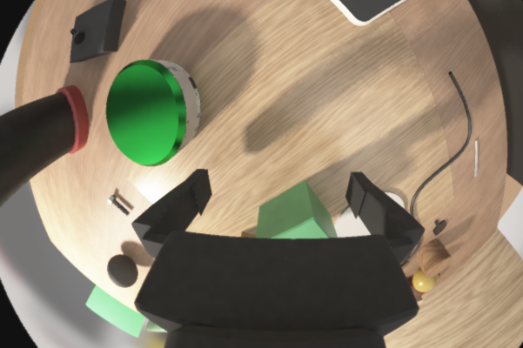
hand lateral shift for the driver bit at pixel column 475, row 157 = 27 centimetres to the right.
the point at column 426, row 100 lateral position vs fingertips = 14 centimetres to the right.
Own-frame vertical TCP shift toward the cylinder at pixel column 433, row 257 = Down.
the can at pixel column 152, row 110 camera depth = 10 centimetres.
lateral move to align with the can at pixel column 152, row 110 = 9 centimetres to the left.
the key at pixel column 439, row 227 side relative to gripper (left/right) = Right.
